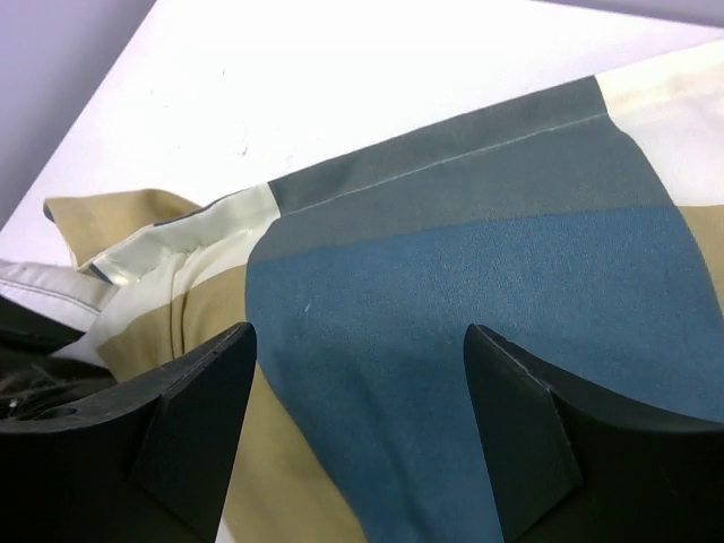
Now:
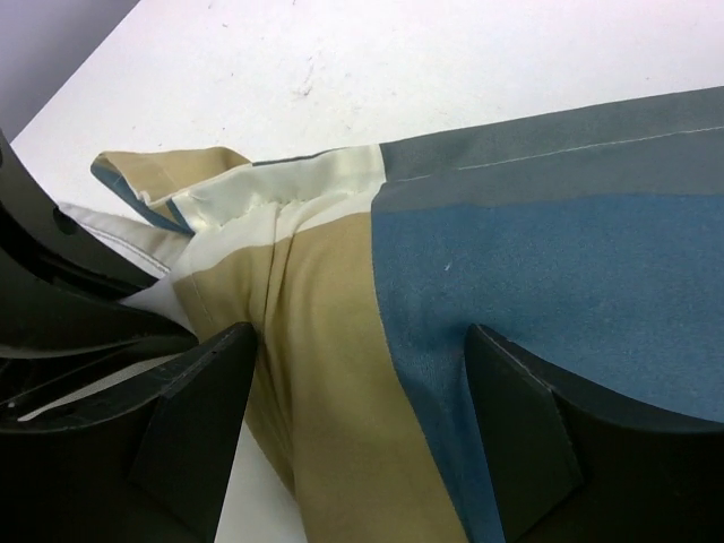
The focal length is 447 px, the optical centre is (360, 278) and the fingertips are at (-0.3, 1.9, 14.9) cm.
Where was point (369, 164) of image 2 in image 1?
[261, 203]
